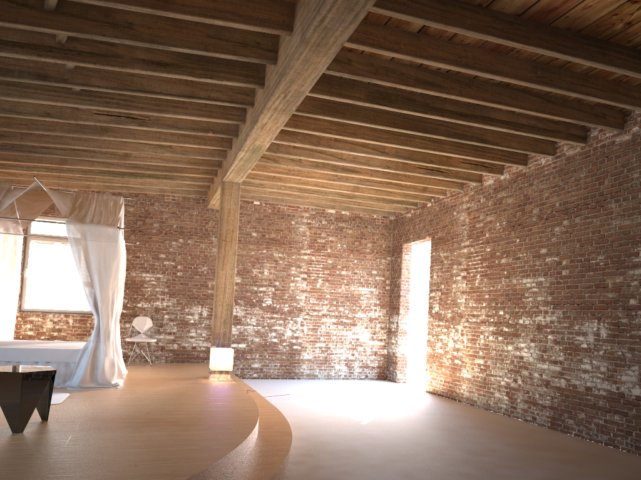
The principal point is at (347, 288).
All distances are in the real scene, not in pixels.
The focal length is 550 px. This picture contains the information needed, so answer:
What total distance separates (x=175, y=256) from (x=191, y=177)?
1.81 m

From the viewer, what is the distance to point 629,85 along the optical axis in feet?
18.9

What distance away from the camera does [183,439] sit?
14.7ft

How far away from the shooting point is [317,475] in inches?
185

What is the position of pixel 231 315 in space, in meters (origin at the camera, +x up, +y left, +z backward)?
(-0.45, 1.83, -8.70)

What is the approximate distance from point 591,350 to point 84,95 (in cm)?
662

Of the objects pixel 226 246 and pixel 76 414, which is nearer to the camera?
pixel 76 414

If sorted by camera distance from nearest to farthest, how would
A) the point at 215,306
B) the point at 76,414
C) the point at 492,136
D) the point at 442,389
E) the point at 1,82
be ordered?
the point at 76,414
the point at 1,82
the point at 492,136
the point at 215,306
the point at 442,389

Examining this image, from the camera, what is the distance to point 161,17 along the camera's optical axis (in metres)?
4.75

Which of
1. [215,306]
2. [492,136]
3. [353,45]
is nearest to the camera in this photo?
[353,45]

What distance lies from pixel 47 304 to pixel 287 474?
7613 millimetres

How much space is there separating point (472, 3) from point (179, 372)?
23.8 ft

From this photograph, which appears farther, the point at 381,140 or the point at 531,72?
the point at 381,140

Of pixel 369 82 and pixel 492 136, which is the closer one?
pixel 369 82

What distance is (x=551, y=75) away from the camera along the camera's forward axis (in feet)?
17.8

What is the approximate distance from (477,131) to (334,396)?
4.88 m

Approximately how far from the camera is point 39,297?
10200 mm

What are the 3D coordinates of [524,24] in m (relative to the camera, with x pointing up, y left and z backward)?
(2.20, -1.47, -4.61)

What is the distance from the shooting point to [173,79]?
591 centimetres

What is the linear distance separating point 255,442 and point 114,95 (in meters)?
4.19

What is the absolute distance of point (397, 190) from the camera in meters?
10.0

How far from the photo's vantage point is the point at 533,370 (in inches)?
304

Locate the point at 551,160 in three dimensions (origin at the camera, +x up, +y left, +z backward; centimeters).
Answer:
(176, -281, -764)
